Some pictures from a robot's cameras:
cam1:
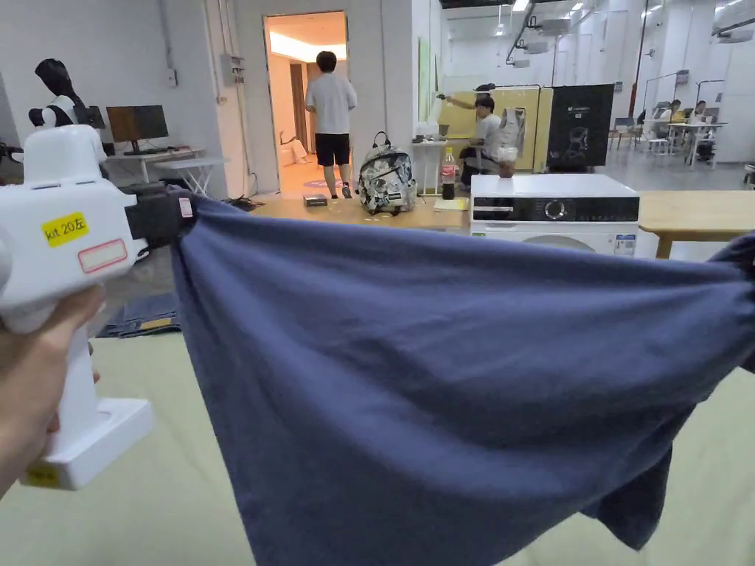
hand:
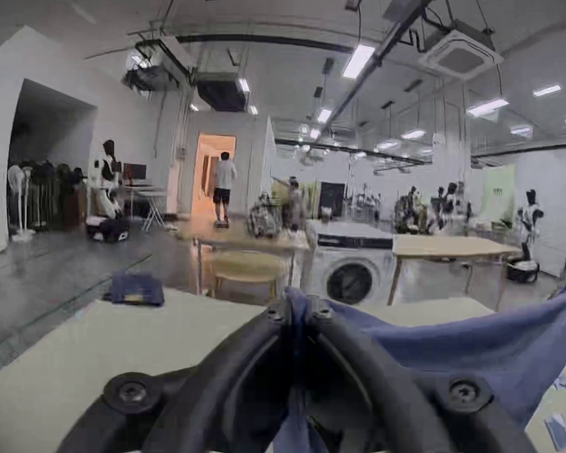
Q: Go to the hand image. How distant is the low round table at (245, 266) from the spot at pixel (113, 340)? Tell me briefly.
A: I get 4.5 feet.
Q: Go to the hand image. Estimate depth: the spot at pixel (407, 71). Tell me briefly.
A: I'd estimate 17.9 feet.
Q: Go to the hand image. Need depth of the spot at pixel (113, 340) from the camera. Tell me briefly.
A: Approximately 1.9 feet.
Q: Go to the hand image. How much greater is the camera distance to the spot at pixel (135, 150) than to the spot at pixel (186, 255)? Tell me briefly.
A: The spot at pixel (135, 150) sits 5.0 feet further back.
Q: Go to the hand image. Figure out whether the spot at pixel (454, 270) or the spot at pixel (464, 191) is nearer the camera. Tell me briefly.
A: Looks like the spot at pixel (454, 270).
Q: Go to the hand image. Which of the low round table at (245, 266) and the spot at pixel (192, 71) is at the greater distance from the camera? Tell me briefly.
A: The spot at pixel (192, 71) is further away.
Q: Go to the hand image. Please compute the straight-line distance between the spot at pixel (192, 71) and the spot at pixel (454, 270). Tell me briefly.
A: 24.8 feet
